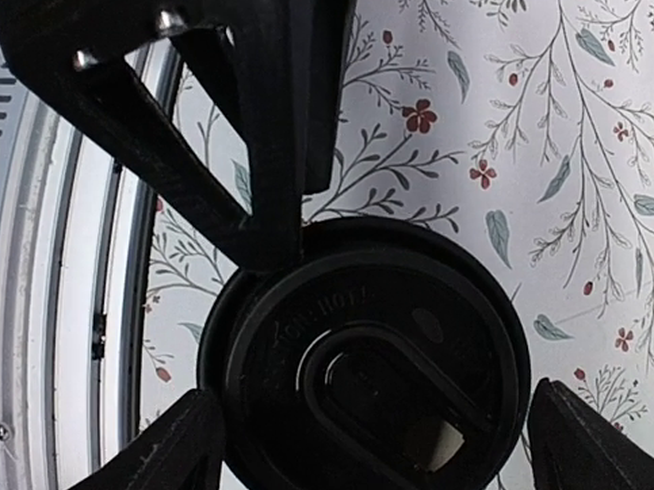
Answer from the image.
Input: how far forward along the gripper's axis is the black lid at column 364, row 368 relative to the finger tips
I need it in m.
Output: 0.015 meters in the pointing direction.
